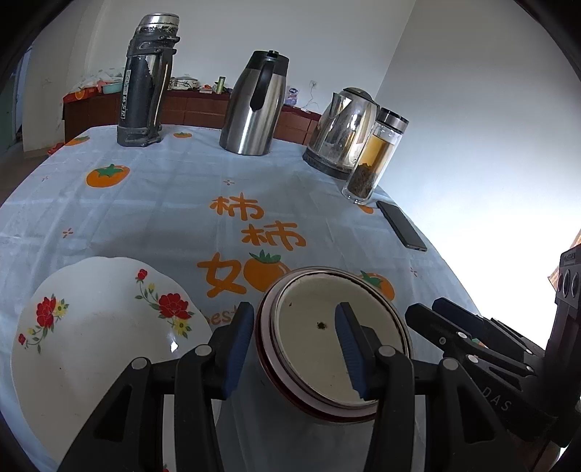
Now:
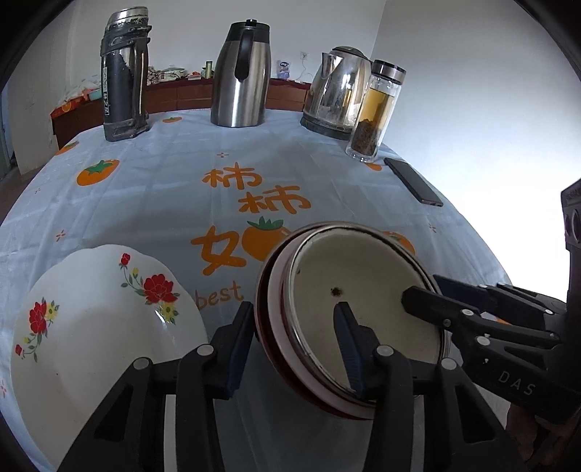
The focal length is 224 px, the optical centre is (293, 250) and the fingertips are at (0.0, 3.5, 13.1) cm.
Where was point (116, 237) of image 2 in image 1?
[126, 249]
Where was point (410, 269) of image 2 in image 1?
[387, 313]
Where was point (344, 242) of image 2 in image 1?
[328, 285]
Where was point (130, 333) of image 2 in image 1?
[138, 340]
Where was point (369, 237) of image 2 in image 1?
[350, 283]
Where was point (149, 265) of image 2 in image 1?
[165, 283]
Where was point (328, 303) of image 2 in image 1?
[314, 335]
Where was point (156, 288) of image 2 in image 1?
[171, 304]
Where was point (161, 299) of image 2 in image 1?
[174, 315]
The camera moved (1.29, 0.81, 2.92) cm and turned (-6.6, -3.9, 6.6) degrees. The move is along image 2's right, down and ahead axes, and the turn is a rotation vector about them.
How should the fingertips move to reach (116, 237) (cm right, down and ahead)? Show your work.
Match in image 1: (126, 249)
Lens distortion: too large to triangulate
Depth ≈ 18.2 cm
Right of the camera ≈ -18.7 cm
Down from the camera ≈ -1.3 cm
Offset = (right, down, depth) − fingertips = (-18.7, -1.3, 18.2) − (0.0, 3.5, 13.1) = (-18.7, -4.8, 5.1) cm
Between the fingers? no
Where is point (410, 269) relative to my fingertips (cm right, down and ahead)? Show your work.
Match in image 1: (387, 313)
Lens distortion: too large to triangulate
Depth ≈ 14.3 cm
Right of the camera ≈ 8.4 cm
Down from the camera ≈ 1.4 cm
Offset = (right, down, depth) − fingertips = (8.4, 1.4, 14.3) − (0.0, 3.5, 13.1) = (8.4, -2.1, 1.2) cm
Between the fingers? no
